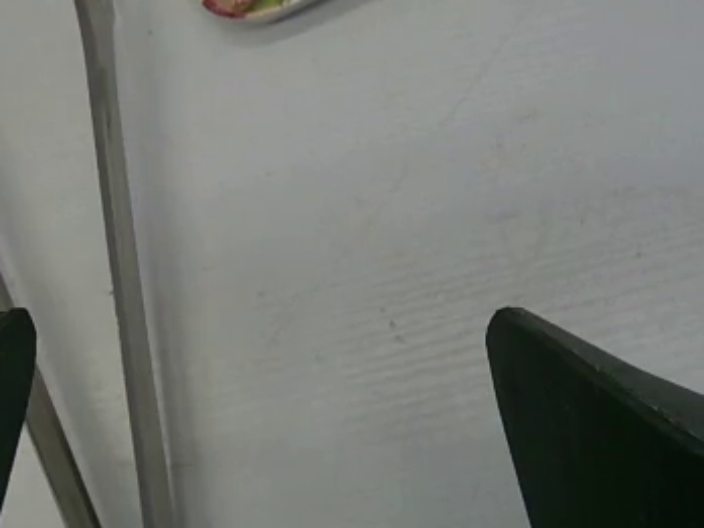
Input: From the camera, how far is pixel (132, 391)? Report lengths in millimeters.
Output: Depth: 268 millimeters.
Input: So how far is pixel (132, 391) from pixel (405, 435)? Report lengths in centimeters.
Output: Roughly 9.3 centimeters.
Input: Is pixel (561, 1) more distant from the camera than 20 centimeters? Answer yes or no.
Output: yes
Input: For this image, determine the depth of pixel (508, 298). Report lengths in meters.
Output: 0.253 meters from the camera.
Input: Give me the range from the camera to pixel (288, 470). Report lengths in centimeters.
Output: Maybe 25.4 centimeters.
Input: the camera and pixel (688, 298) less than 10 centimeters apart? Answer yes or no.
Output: no
